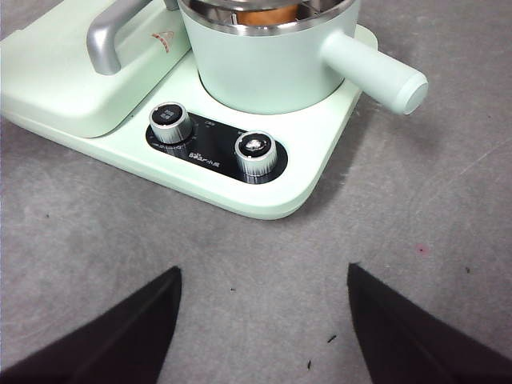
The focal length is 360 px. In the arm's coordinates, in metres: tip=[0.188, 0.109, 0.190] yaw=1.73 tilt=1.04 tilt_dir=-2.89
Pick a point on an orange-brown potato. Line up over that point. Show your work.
Orange-brown potato: pixel (264, 14)
Spot straight below the gripper: (293, 380)
Gap right in the image ≈ -0.004 m
Gap up in the image ≈ 0.211 m
Image right, in the arm's axes = (cos(yaw), sin(yaw)) = (cos(1.73), sin(1.73)) = (-0.159, 0.987)
Image up, in the arm's axes = (-sin(yaw), cos(yaw)) = (-0.987, -0.159)
Move = gap right × image right + gap up × image up = -0.004 × (-0.159, 0.987) + 0.211 × (-0.987, -0.159) = (-0.208, -0.037) m
Goal = tip + move = (0.188, 0.109) + (-0.208, -0.037) = (-0.020, 0.072) m
Distance to move = √((-0.208)² + (-0.037)²) = 0.211 m
Lined up to begin with (within 0.02 m)? 0.211 ≥ 0.02, so no
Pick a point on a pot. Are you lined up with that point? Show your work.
Pot: pixel (264, 63)
Spot straight below the gripper: (293, 380)
Gap right in the image ≈ -0.007 m
Gap up in the image ≈ 0.203 m
Image right, in the arm's axes = (cos(yaw), sin(yaw)) = (cos(1.73), sin(1.73)) = (-0.159, 0.987)
Image up, in the arm's axes = (-sin(yaw), cos(yaw)) = (-0.987, -0.159)
Move = gap right × image right + gap up × image up = -0.007 × (-0.159, 0.987) + 0.203 × (-0.987, -0.159) = (-0.199, -0.039) m
Goal = tip + move = (0.188, 0.109) + (-0.199, -0.039) = (-0.011, 0.070) m
Distance to move = √((-0.199)² + (-0.039)²) = 0.203 m
Lined up (within 0.02 m)? 0.203 ≥ 0.02, so no
